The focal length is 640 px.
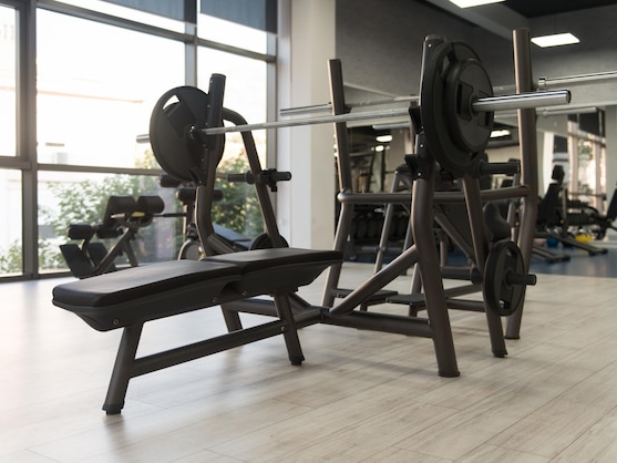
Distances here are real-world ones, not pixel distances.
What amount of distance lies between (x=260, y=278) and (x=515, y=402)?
842 mm

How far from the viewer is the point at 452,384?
2035 mm

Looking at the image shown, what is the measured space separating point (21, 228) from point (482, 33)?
7236 millimetres

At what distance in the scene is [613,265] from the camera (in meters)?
6.24

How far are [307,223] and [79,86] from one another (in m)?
2.59

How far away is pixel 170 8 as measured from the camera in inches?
240

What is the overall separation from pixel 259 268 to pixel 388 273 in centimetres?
54

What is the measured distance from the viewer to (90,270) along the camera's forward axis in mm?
4443

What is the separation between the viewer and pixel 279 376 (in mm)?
2149

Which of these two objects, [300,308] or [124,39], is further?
[124,39]

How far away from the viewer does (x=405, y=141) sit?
8.40 metres

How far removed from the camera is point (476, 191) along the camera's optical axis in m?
2.34

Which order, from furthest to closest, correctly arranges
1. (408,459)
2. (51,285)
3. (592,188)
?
(592,188)
(51,285)
(408,459)

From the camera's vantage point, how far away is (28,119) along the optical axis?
511 centimetres

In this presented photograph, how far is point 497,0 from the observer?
6.64m

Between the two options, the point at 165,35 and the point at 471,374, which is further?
the point at 165,35

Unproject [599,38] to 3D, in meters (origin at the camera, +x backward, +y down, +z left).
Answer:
(-8.48, -2.55, -3.84)

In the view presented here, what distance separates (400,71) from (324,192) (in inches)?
110

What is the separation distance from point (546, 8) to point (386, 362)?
7712mm

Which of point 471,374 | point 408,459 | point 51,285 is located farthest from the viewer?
point 51,285

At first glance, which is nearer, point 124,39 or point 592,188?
point 124,39

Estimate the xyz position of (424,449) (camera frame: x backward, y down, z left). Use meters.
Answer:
(-1.47, 0.50, -0.27)

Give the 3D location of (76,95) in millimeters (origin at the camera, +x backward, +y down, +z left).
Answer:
(-5558, -1191, 2032)
